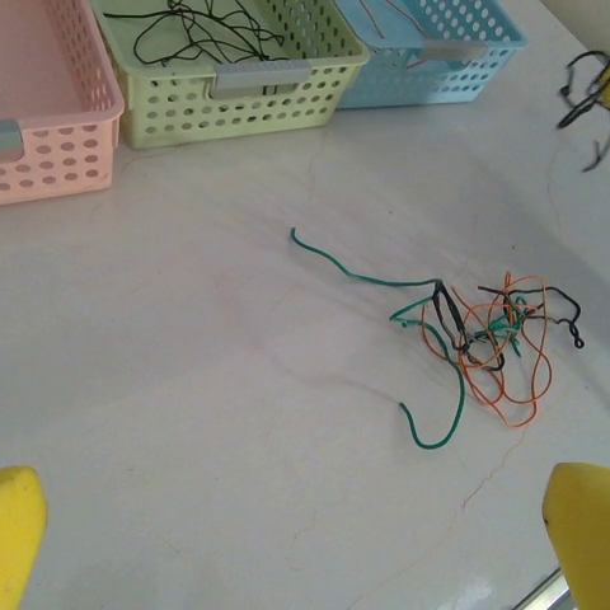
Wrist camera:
Suppose the lens faces south horizontally: is the pale green basket near (x=198, y=101) more to the east or west of the image centre?
1: east 2: west
1: east
Rotate the picture 90 degrees anticlockwise: which edge, top or bottom, is the pale green basket near (x=198, y=101) now closer to?
1: bottom 2: top
1: bottom
